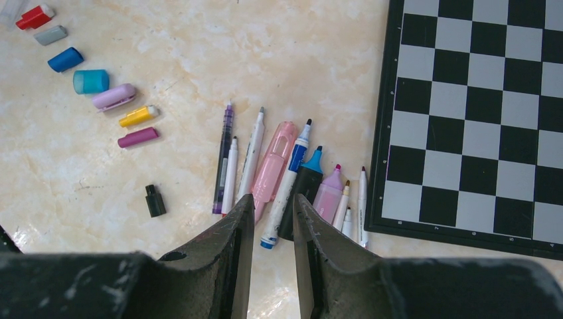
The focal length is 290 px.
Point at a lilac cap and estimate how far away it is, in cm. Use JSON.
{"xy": [118, 96], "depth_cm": 30.0}
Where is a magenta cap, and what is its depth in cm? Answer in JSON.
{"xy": [147, 134], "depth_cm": 30.4}
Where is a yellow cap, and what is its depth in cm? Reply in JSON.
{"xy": [145, 113], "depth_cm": 30.4}
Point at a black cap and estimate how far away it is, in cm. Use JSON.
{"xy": [157, 209], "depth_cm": 29.3}
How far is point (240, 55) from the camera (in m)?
0.32
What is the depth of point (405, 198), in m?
0.28
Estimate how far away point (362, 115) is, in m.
0.31
